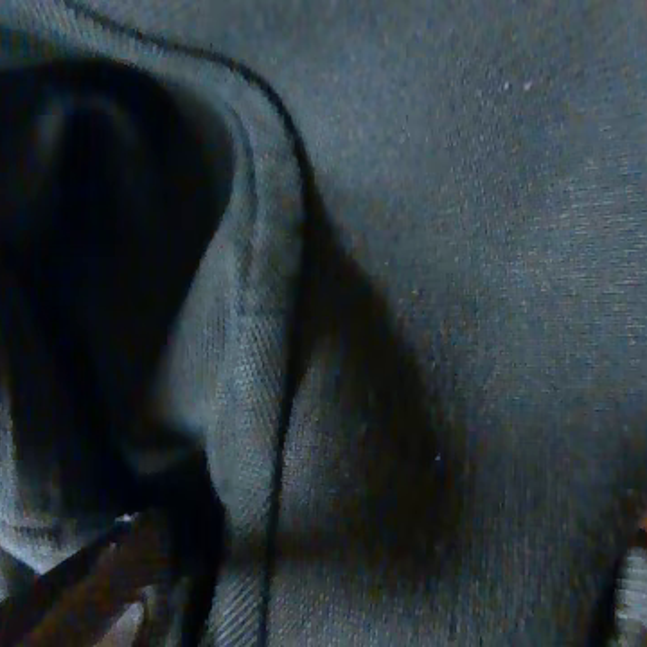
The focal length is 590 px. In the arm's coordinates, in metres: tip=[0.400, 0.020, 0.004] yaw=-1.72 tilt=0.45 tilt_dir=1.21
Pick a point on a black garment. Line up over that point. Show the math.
Black garment: pixel (263, 234)
Spot straight below the gripper: (390, 535)
Error right in the image ≈ -0.021 m
Error up in the image ≈ 0.048 m
Image right, in the arm's axes = (cos(yaw), sin(yaw)) = (cos(-1.72), sin(-1.72)) = (-0.149, -0.989)
Image up, in the arm's axes = (-sin(yaw), cos(yaw)) = (0.989, -0.149)
Move = error right * image right + error up * image up = -0.021 * (-0.149, -0.989) + 0.048 * (0.989, -0.149) = (0.051, 0.014) m
Target = tip + move = (0.400, 0.020) + (0.051, 0.014) = (0.451, 0.034) m
Length of the move = sqrt(0.051^2 + 0.014^2) = 0.053 m
Lined up to begin with (within 0.02 m)? 0.053 >= 0.02, so no
